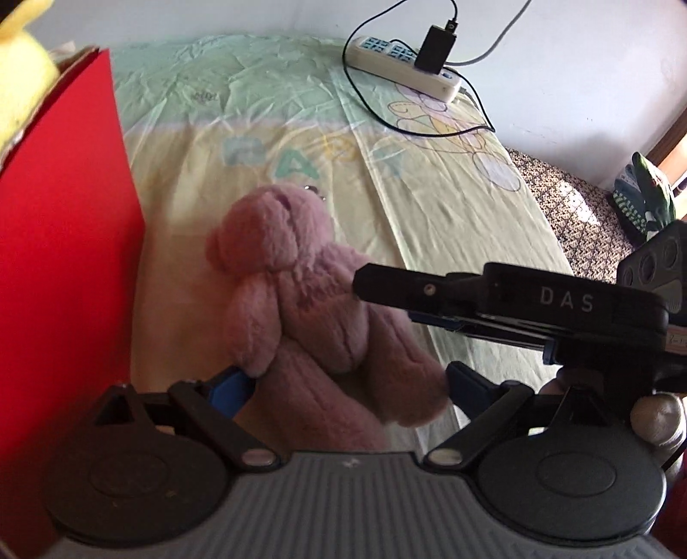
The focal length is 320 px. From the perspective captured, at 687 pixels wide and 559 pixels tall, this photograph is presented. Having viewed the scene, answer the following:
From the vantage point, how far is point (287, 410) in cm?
13.1

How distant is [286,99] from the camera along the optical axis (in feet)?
0.949

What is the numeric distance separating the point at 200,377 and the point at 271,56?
1.342 ft

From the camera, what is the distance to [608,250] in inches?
22.94

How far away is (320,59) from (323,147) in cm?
22.3

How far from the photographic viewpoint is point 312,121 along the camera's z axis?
0.279 meters

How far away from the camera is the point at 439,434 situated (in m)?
0.166

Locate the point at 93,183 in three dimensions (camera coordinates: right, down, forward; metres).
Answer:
(-0.111, -0.043, 0.097)

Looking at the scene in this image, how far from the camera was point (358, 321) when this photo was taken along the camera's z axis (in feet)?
0.475

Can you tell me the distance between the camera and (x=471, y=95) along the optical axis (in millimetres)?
401

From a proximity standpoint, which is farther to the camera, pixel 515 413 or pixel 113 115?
pixel 113 115

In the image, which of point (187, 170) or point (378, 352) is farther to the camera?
point (187, 170)

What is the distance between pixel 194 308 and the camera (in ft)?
0.540

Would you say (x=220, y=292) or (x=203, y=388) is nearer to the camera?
(x=203, y=388)

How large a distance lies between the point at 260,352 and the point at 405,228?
15.2 centimetres

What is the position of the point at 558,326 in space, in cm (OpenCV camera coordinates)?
(6.7, 1.3, 8.9)

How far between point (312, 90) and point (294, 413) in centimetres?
33.1
